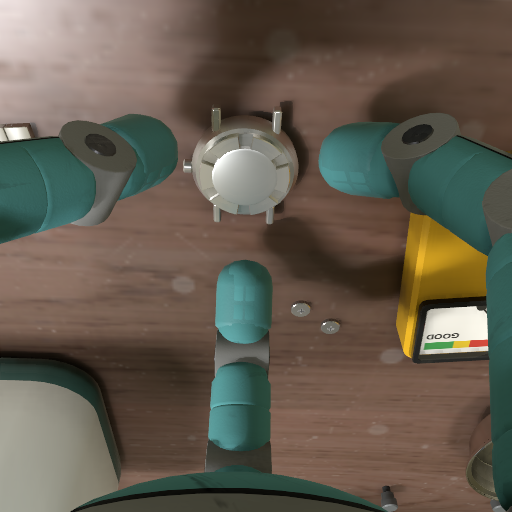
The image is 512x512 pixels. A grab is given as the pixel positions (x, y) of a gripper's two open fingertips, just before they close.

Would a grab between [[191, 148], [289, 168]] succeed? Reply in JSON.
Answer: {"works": false, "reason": "too_narrow"}

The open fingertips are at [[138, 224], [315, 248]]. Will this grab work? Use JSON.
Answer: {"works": false, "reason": "misses"}

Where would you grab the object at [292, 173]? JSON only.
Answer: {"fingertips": [[153, 158], [325, 171]]}

